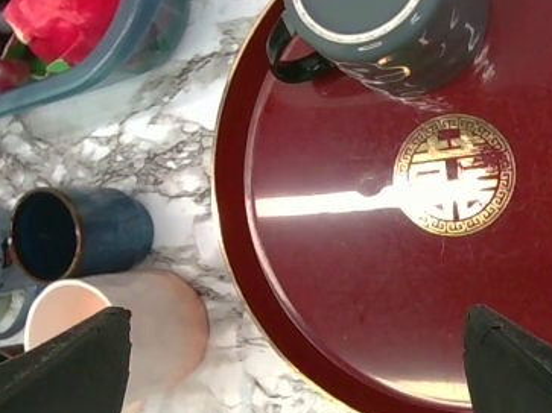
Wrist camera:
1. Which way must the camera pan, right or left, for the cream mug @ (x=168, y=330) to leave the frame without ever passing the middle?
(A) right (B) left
(A)
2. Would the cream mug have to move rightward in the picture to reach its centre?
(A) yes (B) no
(A)
